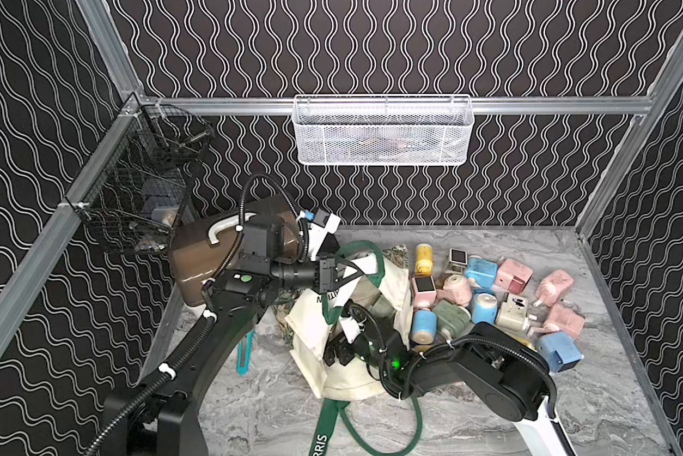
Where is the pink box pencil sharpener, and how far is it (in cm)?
(512, 275), 105.5 cm
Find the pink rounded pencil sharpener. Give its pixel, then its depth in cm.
(552, 288), 100.5 cm
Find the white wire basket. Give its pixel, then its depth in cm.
(394, 126), 61.0 cm
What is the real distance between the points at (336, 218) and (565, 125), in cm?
67.9
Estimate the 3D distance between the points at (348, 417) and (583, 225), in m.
0.902
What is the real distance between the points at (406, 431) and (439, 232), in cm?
59.7
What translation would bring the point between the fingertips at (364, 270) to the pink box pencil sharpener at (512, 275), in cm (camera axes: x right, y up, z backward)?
38.1, -1.1, -29.5
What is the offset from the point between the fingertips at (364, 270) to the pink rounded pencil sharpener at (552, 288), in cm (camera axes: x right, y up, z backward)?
46.2, -4.4, -24.5
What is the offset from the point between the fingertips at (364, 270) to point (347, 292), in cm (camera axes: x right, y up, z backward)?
-3.1, -3.9, 1.1
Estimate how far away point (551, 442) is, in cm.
60.2
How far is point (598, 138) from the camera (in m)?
1.032
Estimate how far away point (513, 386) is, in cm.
56.3
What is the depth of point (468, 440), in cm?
85.3
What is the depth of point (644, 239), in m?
0.984
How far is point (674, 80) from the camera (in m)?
0.884
